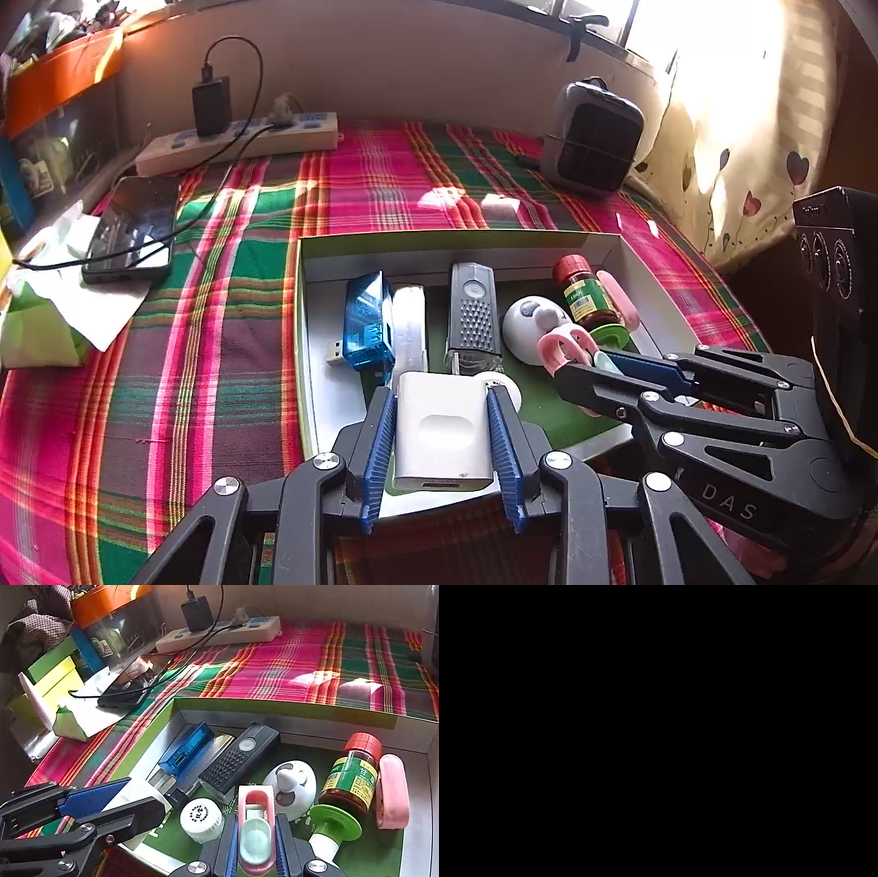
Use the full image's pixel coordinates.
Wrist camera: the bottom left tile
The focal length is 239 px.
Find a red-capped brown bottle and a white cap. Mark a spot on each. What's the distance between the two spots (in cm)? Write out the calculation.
Red-capped brown bottle: at (355, 771), depth ≈ 13.3 cm
White cap: at (200, 820), depth ≈ 14.7 cm
Offset in the image plane ≈ 10.0 cm
Depth offset = 14.7 - 13.3 = 1.4 cm
Straight-line distance = √(offset in the image plane² + depth offset²) = √(10.0² + 1.4²) = 10.1 cm
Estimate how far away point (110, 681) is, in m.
0.327
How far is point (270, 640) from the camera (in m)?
0.362
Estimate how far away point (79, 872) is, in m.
0.068
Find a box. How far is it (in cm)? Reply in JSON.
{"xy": [294, 727], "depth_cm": 19.5}
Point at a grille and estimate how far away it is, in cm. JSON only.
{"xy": [240, 757], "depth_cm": 17.0}
